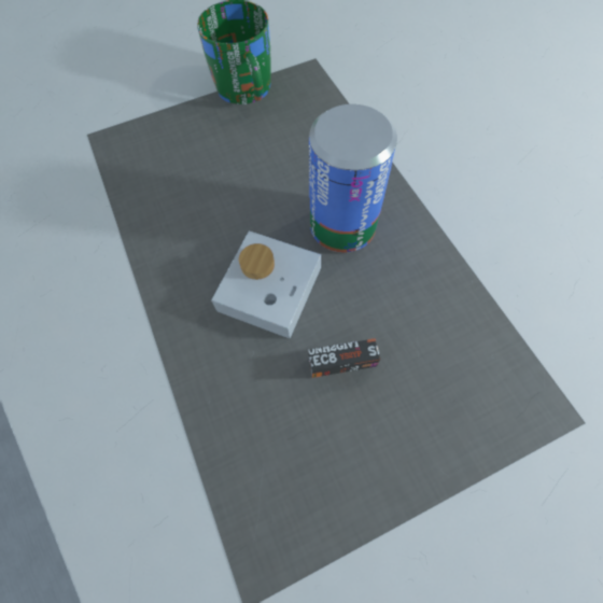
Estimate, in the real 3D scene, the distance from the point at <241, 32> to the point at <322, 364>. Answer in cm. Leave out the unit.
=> 40.8
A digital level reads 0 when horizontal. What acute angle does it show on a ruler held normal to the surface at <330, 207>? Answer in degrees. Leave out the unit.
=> 0
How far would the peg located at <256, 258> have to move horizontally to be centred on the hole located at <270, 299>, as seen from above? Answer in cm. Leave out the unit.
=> 3.7
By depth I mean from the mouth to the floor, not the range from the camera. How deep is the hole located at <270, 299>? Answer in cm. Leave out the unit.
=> 1.5
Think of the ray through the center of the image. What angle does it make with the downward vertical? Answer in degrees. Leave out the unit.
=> 25
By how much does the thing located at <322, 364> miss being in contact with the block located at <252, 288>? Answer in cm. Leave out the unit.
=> 2.5
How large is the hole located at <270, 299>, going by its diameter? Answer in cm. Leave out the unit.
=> 1.2
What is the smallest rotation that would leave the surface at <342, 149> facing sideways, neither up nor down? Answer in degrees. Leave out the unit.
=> 90
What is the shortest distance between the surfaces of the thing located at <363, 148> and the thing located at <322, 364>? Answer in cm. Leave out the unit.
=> 9.6
